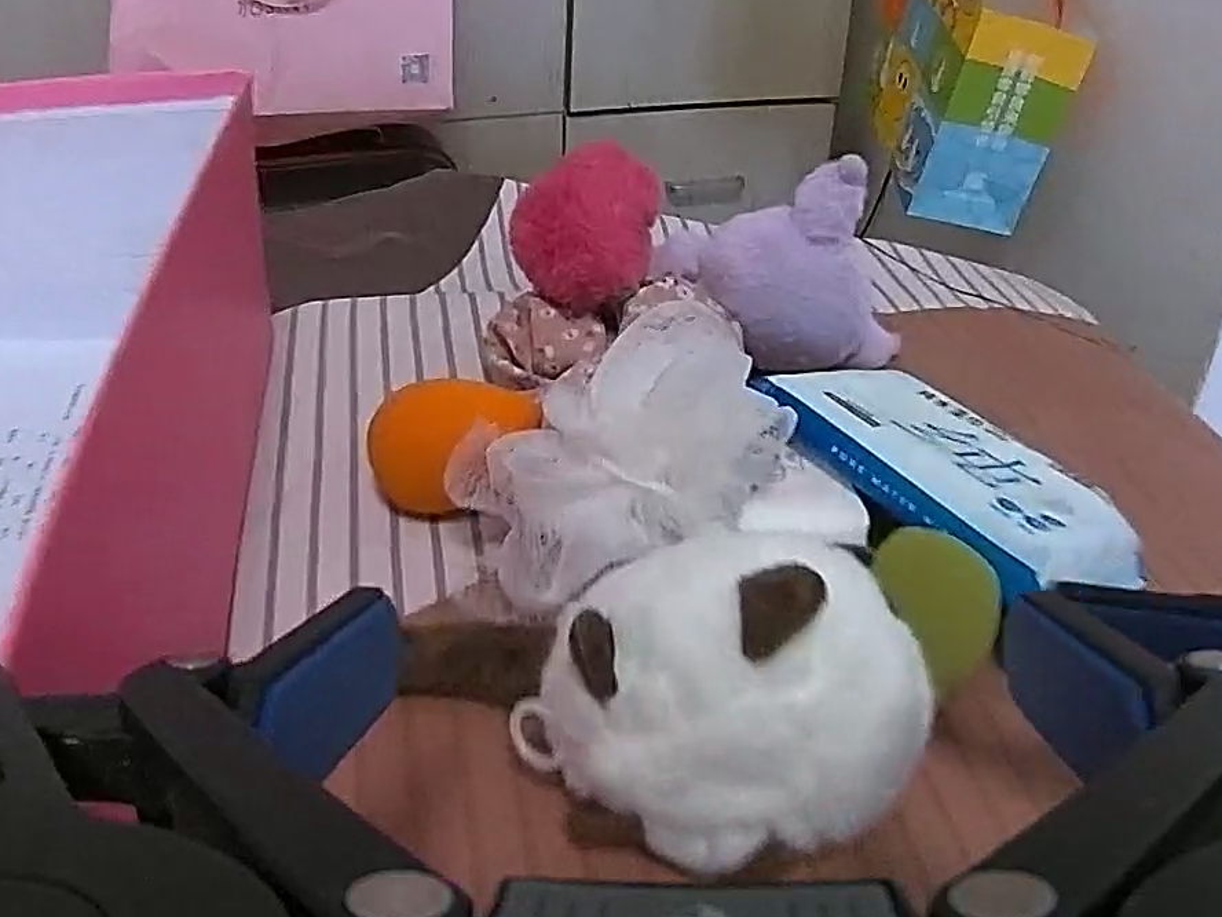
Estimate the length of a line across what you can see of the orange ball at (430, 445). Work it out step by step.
True size ≈ 4.7 cm
Opposite edges: (383, 496), (489, 382)
Size in the image = √((489 − 383)² + (496 − 382)²) = 156 px
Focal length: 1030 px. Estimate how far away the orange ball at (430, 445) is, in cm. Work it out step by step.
Depth = focal length × true size ÷ size in the image = 1030 × 4.7 ÷ 156 = 31.0 cm
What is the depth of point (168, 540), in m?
0.201
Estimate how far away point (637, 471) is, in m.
0.255
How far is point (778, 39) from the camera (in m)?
1.166
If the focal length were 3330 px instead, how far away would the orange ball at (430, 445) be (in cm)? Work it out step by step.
Depth = focal length × true size ÷ size in the image = 3330 × 4.7 ÷ 156 = 100.3 cm
